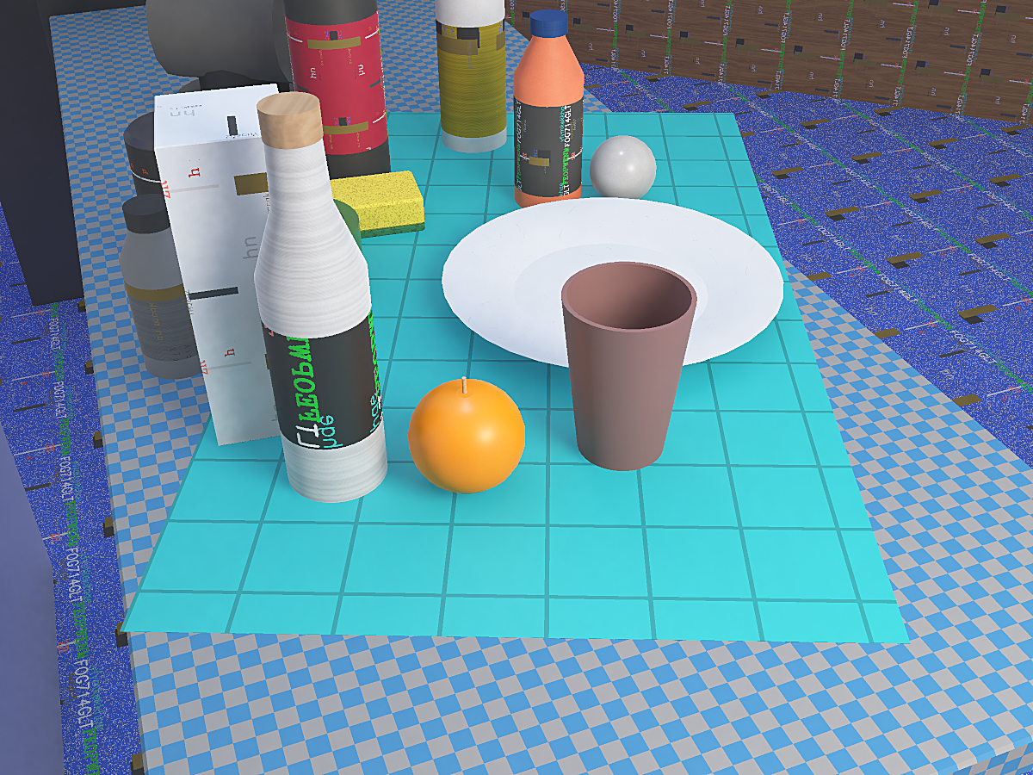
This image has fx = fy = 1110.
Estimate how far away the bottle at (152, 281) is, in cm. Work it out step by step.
Actual span ≈ 12.4 cm
Opposite edges: (134, 197), (174, 379)
Apparent span = √((174 - 134)² + (379 - 197)²) = 186 px
Distance from the camera = focal length · actual span / apparent span = 1110 · 12.4 / 186 = 74.0 cm
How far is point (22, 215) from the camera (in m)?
2.413
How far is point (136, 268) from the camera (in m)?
0.700
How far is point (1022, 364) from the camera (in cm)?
231.5
